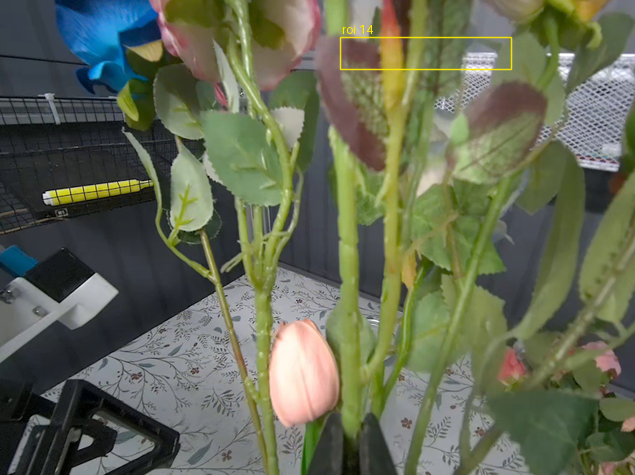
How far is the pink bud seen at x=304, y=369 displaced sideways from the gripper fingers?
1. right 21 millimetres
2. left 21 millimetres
2
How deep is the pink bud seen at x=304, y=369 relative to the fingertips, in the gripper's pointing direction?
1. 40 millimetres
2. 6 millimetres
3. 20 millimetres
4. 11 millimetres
1
